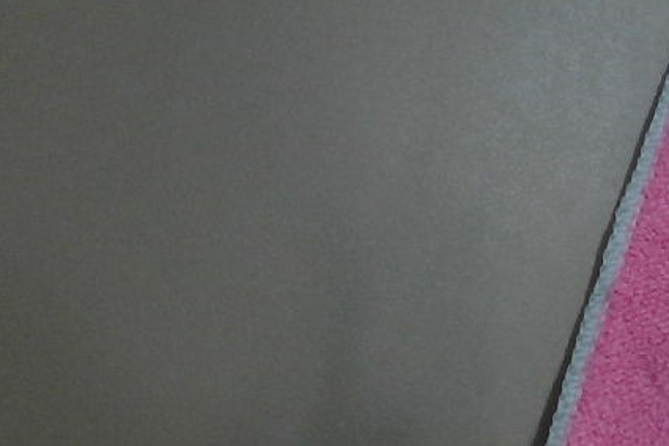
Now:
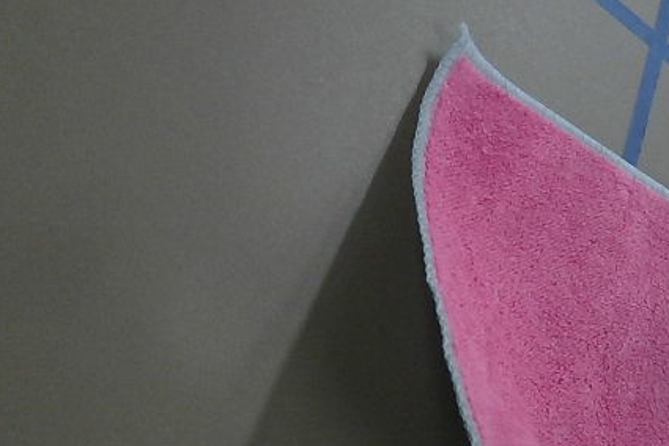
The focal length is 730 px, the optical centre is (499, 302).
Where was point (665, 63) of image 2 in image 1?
out of view
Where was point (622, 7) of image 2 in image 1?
out of view
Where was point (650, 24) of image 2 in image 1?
out of view
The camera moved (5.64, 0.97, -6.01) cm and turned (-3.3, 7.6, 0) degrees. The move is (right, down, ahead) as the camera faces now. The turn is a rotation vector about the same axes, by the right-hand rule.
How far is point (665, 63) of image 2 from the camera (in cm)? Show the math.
In image 1: out of view, so can't triangulate
Depth by eye ≈ 36.5 cm
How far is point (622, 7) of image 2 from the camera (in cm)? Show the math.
In image 1: out of view, so can't triangulate
Depth by eye ≈ 35.0 cm
